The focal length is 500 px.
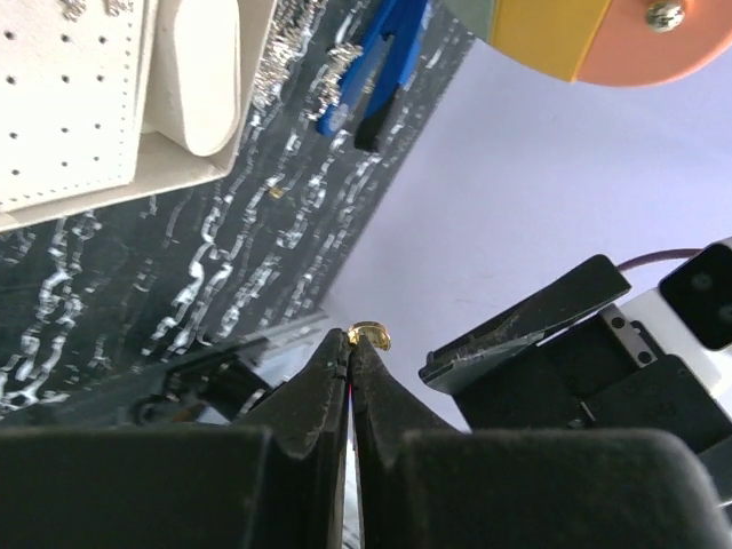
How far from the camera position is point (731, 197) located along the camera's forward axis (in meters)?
0.66

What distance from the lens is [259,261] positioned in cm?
52.1

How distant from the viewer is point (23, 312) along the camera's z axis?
0.945 ft

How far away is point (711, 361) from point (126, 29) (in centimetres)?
28.4

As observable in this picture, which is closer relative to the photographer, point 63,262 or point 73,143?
point 73,143

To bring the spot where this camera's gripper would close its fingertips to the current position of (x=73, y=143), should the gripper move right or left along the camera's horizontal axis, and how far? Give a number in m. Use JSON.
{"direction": "left", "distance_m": 0.093}

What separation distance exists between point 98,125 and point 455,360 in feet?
0.50

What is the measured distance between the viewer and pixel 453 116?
751 mm

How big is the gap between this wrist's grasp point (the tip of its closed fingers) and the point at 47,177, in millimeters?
113

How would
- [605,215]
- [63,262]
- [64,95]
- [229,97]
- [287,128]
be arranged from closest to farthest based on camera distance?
1. [64,95]
2. [229,97]
3. [63,262]
4. [287,128]
5. [605,215]

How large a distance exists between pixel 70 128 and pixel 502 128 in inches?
26.34

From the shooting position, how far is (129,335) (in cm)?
39.6

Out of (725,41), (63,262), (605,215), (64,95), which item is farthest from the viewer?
(605,215)

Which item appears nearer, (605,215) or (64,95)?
(64,95)

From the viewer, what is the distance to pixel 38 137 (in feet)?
0.49

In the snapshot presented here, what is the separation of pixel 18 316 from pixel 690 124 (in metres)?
0.78

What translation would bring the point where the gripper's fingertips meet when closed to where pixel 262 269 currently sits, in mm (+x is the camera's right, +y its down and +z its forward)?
(-108, -25, 392)

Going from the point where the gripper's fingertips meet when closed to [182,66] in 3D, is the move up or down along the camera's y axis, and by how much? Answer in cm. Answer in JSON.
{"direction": "up", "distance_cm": 9.3}

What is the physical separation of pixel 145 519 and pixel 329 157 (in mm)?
515

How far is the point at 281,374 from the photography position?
0.85 metres

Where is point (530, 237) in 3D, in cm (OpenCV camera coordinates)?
(24.3, -5.5, 73.7)

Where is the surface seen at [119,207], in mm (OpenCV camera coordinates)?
(-155, -42, 307)

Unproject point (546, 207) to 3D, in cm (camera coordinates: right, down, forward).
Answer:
(26.3, -9.8, 72.7)

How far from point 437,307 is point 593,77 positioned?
1.457 ft

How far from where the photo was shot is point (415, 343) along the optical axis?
80.2cm

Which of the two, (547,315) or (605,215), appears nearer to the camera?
(547,315)

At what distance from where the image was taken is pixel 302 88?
0.41 m
